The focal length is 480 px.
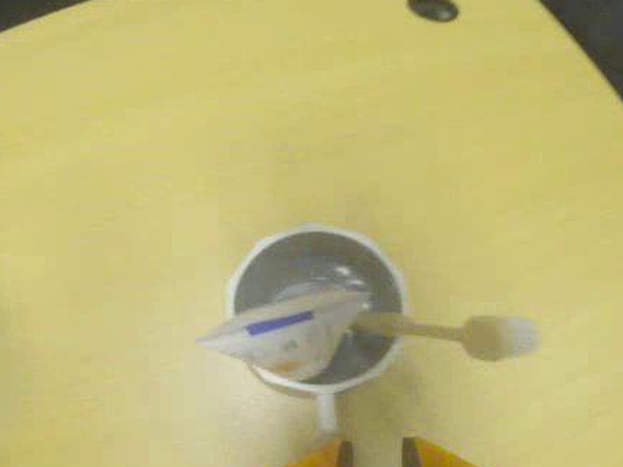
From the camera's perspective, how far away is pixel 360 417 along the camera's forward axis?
0.28 meters

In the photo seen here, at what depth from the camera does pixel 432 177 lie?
338 millimetres

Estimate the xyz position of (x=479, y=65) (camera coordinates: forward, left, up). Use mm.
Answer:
(383, -151, 178)

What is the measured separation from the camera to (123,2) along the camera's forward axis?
1.373ft

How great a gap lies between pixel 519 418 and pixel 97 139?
40.1cm

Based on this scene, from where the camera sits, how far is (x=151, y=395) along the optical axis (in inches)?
10.99

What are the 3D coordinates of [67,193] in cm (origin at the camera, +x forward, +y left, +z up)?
(33.1, 19.6, 3.5)

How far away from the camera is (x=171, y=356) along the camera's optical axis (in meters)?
0.29

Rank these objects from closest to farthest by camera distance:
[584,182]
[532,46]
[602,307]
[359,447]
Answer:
[359,447] < [602,307] < [584,182] < [532,46]

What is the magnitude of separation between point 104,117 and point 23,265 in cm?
15.2

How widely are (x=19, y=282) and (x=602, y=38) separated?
700 mm

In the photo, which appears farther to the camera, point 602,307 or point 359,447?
point 602,307

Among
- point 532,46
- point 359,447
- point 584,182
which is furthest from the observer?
point 532,46

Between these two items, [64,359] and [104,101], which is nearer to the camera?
[64,359]

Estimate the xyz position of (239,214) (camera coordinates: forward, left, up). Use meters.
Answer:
(0.326, 0.052, 0.015)

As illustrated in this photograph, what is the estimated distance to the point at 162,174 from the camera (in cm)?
33.7

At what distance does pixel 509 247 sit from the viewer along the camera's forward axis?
31.6 centimetres

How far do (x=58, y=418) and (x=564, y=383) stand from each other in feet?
1.19

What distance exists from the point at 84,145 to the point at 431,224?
0.943 feet

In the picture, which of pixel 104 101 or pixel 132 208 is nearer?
pixel 132 208

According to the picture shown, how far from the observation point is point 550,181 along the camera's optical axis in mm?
338

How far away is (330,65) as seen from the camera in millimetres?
377

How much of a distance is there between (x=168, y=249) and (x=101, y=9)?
33.2 centimetres
